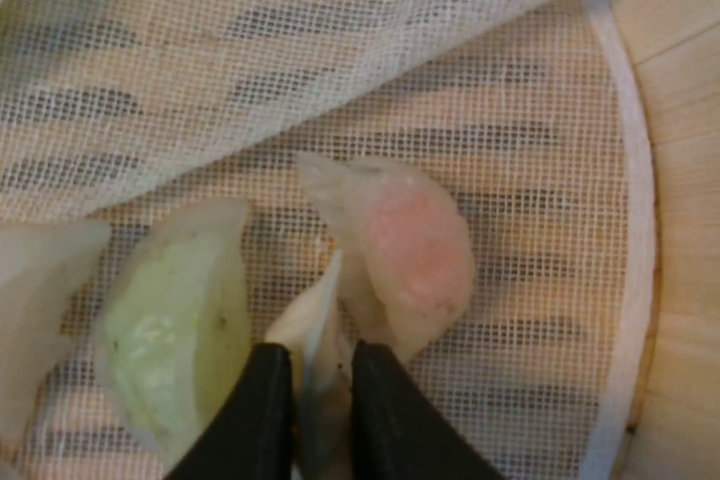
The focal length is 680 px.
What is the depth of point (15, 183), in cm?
13.2
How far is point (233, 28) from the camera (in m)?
0.133
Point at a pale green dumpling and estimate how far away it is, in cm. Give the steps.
Position in the image: (173, 327)
Opposite edges: (124, 421), (248, 206)
Apparent size = sqrt((248 - 124)^2 + (421 - 206)^2) = 248 px
Actual size: about 4.6 cm
Depth = focal length * actual size / apparent size = 680 * 4.6 / 248 = 12.6 cm
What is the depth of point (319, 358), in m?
0.108
